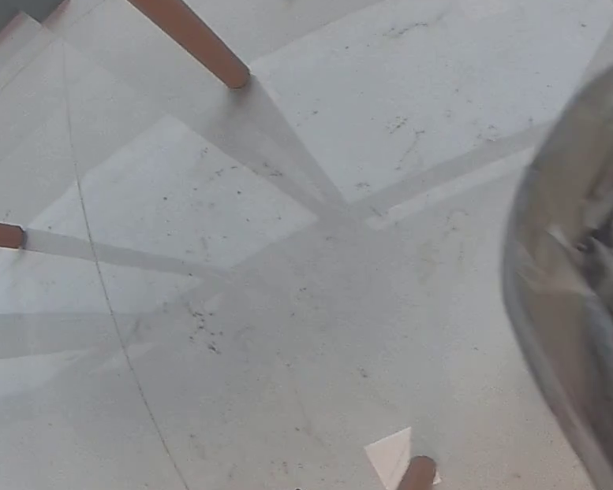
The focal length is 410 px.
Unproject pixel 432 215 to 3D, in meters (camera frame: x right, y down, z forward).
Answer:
(0.107, -0.027, 0.350)

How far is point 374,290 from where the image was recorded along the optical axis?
1.172 feet

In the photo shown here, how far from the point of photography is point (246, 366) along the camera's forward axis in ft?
1.272

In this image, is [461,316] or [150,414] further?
[150,414]

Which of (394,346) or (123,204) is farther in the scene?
(123,204)

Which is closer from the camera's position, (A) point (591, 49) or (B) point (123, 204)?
(A) point (591, 49)

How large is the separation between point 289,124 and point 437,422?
0.308 m

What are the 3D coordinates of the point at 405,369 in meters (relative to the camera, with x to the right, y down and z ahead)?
(0.082, 0.107, 0.339)

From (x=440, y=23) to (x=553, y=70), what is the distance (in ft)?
0.398

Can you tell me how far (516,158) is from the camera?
33.4cm

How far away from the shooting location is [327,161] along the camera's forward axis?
1.276ft

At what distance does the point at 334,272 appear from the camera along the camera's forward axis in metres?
0.372

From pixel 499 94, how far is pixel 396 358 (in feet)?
0.860

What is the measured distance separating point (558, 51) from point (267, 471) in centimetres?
49.5

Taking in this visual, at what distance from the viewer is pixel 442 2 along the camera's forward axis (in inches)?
14.92

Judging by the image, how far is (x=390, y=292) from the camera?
1.156ft

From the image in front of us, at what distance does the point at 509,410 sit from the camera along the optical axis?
0.994 ft

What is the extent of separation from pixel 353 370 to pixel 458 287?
0.389 ft

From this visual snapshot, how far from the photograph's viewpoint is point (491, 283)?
32.5 cm

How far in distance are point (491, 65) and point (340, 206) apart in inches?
7.72

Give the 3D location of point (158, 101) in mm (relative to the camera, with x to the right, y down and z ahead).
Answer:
(-168, -155, 465)
